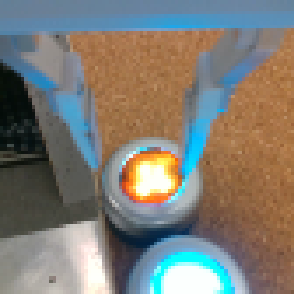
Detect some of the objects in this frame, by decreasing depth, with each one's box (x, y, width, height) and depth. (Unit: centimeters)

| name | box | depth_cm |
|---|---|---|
| black keyboard | [0, 63, 46, 101] | 167.7 |
| silver metal plate | [0, 220, 112, 74] | 68.1 |
| gray round container | [102, 136, 101, 106] | 22.1 |
| gray round container | [126, 234, 122, 60] | 20.3 |

